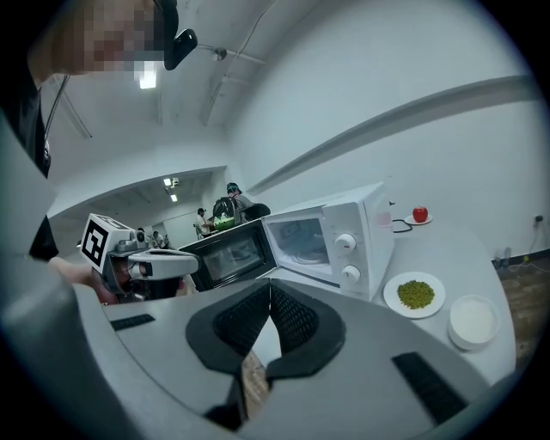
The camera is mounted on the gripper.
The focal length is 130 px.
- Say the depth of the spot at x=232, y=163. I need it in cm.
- 260.1 cm.
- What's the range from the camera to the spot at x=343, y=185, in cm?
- 129.9 cm.
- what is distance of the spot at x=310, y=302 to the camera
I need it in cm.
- 6.7 cm.
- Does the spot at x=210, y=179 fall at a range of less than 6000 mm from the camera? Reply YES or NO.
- YES.
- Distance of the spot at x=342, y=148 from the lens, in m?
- 1.161 m.
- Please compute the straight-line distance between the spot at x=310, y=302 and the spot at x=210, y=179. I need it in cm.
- 448.3 cm.
